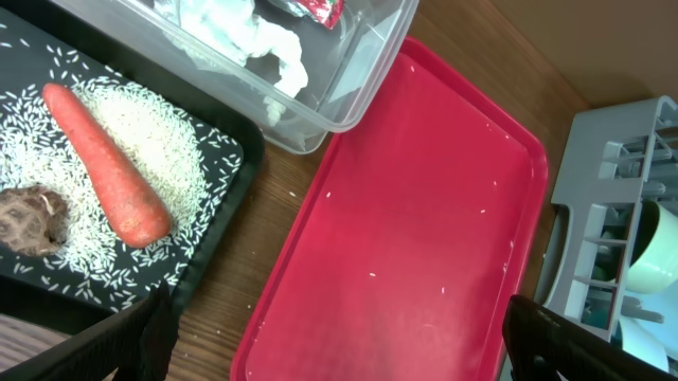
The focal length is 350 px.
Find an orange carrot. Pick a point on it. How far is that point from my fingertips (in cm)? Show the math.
Where the fingertips would meet: at (335, 313), depth ≈ 9.5 cm
Orange carrot: at (140, 218), depth ≈ 24.0 cm
Ahead = object depth - fingertip depth = 24.0 - 9.5 = 14.5 cm
Right of the fingertips ≈ -13.9 cm
Down from the fingertips ≈ -1.5 cm
Total distance = √(ahead² + right² + down²) = √(14.5² + (-13.9)² + (-1.5)²) = 20.1 cm
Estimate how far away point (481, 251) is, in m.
0.418
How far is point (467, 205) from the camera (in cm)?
41.4
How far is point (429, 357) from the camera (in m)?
0.376
